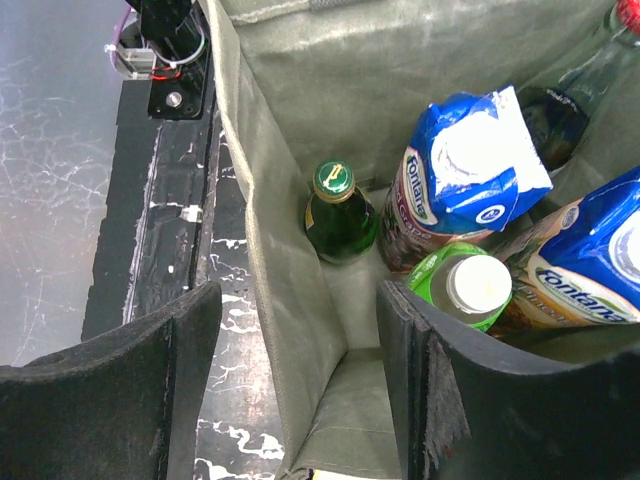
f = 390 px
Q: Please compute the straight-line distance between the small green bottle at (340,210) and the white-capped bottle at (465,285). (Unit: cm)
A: 11.4 centimeters
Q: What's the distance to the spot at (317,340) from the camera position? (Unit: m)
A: 0.223 meters
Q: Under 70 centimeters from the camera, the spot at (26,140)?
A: Yes
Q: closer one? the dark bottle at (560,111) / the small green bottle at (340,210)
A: The dark bottle
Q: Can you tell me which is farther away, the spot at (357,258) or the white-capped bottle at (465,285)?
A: The spot at (357,258)
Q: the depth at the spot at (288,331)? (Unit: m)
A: 0.169 meters
